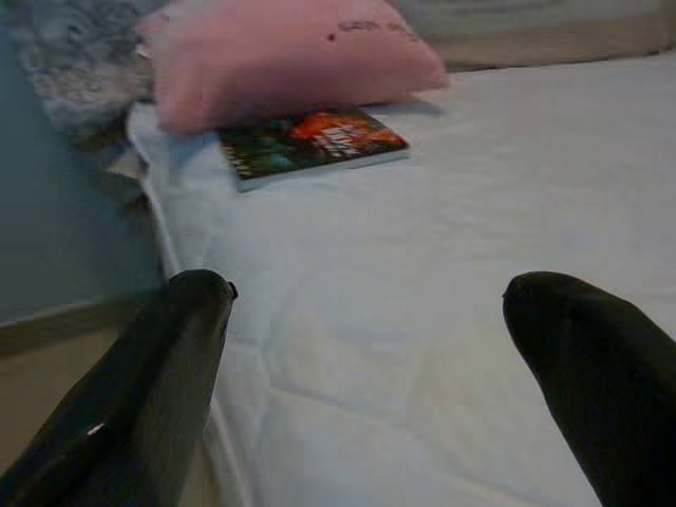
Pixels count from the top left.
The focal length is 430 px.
the point at (202, 121) range from camera = 50.4 centimeters
front-most of the point at (405, 68), the point at (206, 399) = the point at (206, 399)
range to the point at (257, 162) = 46.5 centimeters
the point at (630, 20) depth estimate = 94.2 centimeters
the point at (170, 359) depth = 6.7 centimeters
distance from camera to the point at (262, 83) = 51.3 centimeters
